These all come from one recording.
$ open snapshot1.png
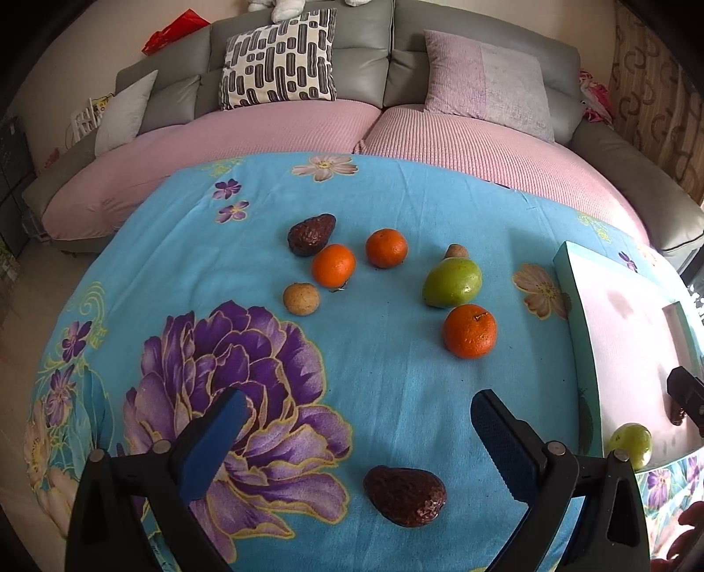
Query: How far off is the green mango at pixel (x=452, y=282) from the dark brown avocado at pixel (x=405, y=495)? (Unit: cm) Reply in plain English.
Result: Roughly 15 cm in a straight line.
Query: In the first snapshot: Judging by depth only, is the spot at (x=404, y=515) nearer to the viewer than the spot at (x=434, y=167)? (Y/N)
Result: Y
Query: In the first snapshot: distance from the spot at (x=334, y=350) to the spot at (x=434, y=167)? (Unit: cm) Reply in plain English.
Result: It comes to 31 cm.
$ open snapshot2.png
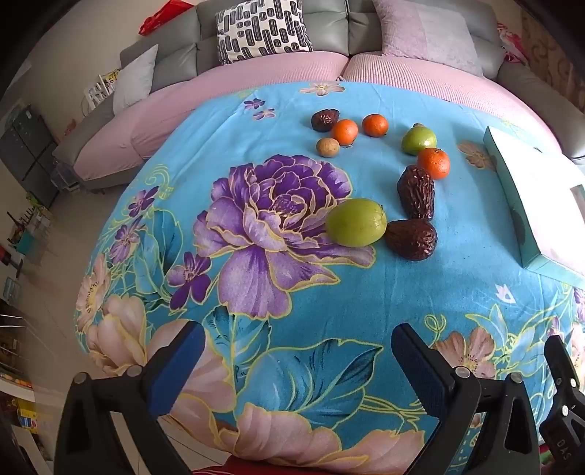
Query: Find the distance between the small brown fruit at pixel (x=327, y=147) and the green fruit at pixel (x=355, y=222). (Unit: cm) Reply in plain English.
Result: 12 cm
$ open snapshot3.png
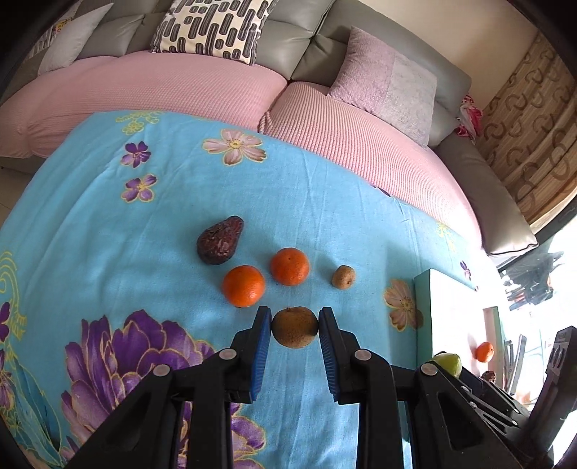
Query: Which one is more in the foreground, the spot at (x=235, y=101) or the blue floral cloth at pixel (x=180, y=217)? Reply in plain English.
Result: The blue floral cloth at pixel (x=180, y=217), I think.
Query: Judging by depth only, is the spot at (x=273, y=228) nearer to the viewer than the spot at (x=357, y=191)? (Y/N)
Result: Y
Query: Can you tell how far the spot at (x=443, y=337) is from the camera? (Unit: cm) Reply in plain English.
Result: Its depth is about 25 cm.
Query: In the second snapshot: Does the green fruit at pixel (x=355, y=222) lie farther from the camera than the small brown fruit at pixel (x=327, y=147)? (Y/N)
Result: N
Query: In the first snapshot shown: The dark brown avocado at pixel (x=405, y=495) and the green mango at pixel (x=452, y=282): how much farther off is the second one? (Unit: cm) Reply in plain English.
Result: It's 8 cm farther away.
